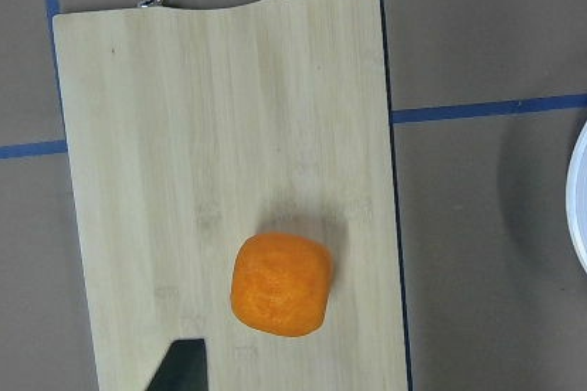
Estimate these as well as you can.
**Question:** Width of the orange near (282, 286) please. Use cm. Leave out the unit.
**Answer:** 6.5

